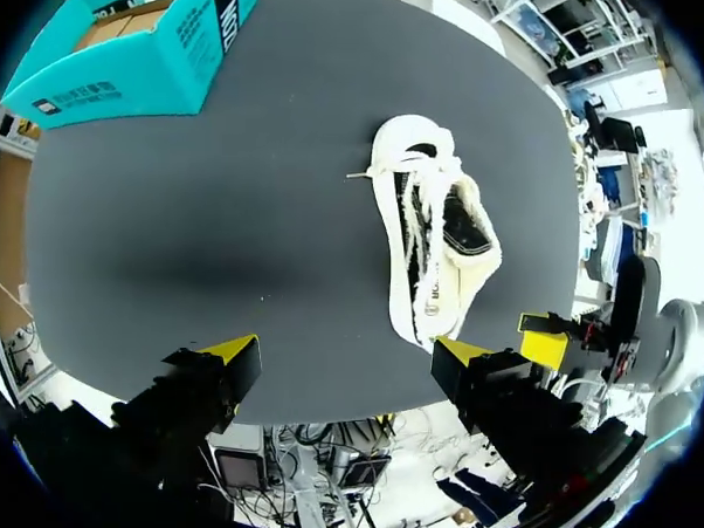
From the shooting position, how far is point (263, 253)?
9.26 inches

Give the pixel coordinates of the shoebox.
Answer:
(135, 49)

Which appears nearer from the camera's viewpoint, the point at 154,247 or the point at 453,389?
the point at 453,389

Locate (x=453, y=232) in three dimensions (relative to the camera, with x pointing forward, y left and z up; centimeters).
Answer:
(19.3, -8.4, 2.6)

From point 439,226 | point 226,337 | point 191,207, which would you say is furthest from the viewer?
point 226,337

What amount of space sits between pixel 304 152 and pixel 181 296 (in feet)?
0.656

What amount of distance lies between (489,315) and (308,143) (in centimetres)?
34.9

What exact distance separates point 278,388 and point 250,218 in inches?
7.56

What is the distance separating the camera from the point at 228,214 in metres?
0.220

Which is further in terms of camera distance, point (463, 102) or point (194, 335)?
point (463, 102)

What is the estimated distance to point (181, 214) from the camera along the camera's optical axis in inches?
8.05

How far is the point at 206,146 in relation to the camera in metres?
0.204

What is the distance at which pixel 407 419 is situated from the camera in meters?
1.310

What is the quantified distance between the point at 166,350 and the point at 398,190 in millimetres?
305

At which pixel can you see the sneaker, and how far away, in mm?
(433, 242), 181 mm

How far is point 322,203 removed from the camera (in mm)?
248

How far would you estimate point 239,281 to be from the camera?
230 mm

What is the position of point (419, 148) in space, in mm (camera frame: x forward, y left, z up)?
(214, -65, 111)

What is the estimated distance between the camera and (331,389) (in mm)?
272
